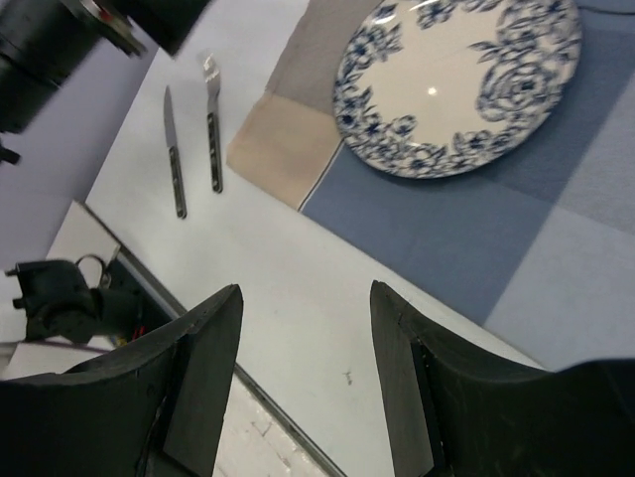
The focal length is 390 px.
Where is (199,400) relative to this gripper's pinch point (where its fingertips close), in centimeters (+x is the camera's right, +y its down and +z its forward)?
(-2.4, 2.0, -5.3)

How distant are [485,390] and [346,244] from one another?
0.342 m

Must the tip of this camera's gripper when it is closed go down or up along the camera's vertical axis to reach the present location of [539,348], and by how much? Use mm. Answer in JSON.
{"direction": "down", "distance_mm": 58}

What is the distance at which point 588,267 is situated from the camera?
0.276m

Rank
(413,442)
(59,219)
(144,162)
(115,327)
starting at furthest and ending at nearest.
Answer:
1. (59,219)
2. (144,162)
3. (115,327)
4. (413,442)

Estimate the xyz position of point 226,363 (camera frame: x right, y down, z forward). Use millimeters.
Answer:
(-29, 38, 123)

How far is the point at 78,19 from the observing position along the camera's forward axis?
0.273 m

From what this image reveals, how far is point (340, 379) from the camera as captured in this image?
36.4 centimetres

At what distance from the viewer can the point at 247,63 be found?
52.0cm

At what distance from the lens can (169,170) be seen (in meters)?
0.566

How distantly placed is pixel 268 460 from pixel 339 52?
436 millimetres

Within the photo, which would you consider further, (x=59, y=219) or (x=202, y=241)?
(x=59, y=219)

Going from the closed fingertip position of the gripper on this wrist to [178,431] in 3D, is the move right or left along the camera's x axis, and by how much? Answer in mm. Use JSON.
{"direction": "left", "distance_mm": 25}

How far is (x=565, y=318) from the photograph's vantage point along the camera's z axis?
0.278 meters

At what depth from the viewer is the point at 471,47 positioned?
0.353m

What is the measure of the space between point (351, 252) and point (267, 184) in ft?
0.464

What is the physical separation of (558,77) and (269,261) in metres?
0.315

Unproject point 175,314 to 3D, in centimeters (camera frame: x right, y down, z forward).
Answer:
(-18.1, 9.1, 49.1)

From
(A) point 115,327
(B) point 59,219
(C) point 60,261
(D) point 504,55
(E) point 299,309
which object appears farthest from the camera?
(B) point 59,219

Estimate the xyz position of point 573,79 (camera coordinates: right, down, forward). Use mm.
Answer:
(200, -127, 305)

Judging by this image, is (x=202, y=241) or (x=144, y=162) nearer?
(x=202, y=241)

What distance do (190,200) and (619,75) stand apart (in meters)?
0.470

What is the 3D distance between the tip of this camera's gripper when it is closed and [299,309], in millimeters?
260

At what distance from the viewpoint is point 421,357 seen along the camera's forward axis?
81mm

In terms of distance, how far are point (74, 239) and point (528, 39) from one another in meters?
0.704

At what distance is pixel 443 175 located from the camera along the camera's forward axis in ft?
1.103

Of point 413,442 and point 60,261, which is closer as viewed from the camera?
point 413,442
